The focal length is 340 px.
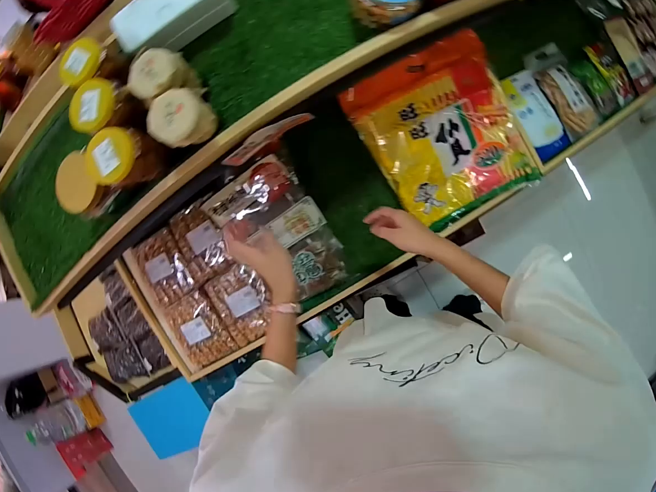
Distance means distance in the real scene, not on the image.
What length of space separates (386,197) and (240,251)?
44.4cm

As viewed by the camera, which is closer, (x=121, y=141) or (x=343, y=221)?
(x=121, y=141)

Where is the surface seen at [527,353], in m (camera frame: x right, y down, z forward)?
(0.169, 0.089, 0.242)

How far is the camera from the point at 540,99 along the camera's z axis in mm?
778

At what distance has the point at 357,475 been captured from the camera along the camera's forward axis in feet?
0.61

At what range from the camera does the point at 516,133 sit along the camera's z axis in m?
0.73

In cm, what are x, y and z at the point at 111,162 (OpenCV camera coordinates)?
(-26.3, -10.5, 34.7)

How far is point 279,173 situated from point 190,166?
31.2cm

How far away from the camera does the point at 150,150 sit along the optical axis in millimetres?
401

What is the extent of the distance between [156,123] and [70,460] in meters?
2.49

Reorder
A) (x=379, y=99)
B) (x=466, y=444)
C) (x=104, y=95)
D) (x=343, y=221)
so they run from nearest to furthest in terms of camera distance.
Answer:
(x=466, y=444) → (x=104, y=95) → (x=379, y=99) → (x=343, y=221)

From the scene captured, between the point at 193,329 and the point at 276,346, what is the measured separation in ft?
1.55

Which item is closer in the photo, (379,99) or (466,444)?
(466,444)

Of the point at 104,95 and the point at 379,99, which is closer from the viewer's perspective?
the point at 104,95

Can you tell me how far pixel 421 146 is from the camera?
2.493ft

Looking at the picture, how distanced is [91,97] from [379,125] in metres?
0.61

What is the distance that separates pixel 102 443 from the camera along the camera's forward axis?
1.65 metres

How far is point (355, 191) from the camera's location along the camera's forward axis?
32.99 inches

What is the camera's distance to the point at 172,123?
361 millimetres

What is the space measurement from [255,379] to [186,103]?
37.9 cm

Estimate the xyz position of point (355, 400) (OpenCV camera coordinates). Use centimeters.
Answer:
(2.4, 13.1, 26.9)

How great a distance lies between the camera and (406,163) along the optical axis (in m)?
0.78

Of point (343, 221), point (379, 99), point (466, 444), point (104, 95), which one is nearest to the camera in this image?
point (466, 444)
